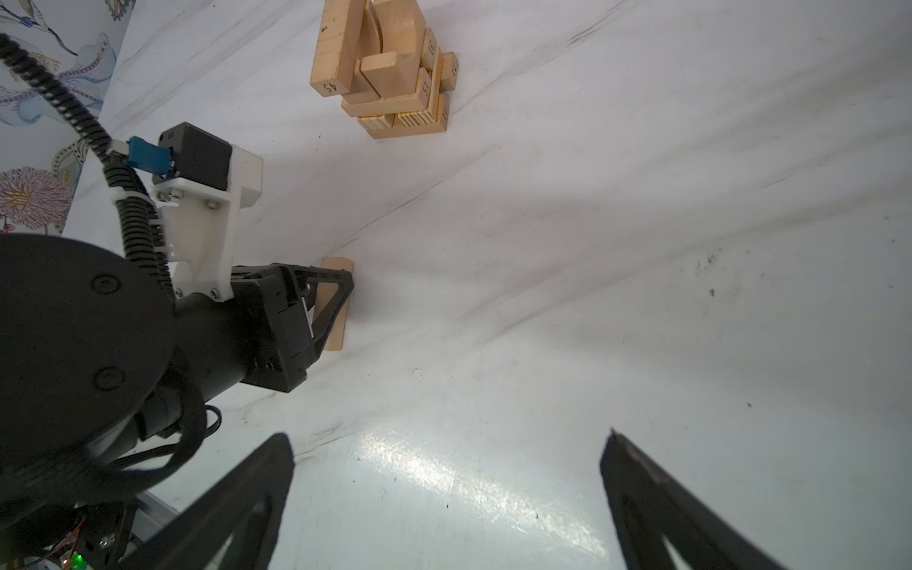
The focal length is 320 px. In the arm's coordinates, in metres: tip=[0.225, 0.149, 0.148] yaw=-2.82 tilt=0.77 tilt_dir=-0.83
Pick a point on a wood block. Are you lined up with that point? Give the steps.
Wood block: at (334, 22)
Where the gripper would land if it went straight down: (516, 392)
Gap right in the image: about -0.097 m
Gap up in the image: about 0.237 m
Image right, in the arm's axes = (cos(yaw), sin(yaw)) = (cos(-2.82), sin(-2.82)) = (-0.949, -0.316)
Image up, in the arm's axes = (-sin(yaw), cos(yaw)) = (0.316, -0.949)
Move = gap right * image right + gap up * image up = -0.097 * (-0.949, -0.316) + 0.237 * (0.316, -0.949) = (0.167, -0.194) m
New position = tip + move = (0.225, 0.149) + (0.167, -0.194) = (0.392, -0.045) m
Distance to move = sqrt(0.167^2 + (-0.194)^2) = 0.256 m
Lined up (within 0.02 m)? 0.256 >= 0.02, so no
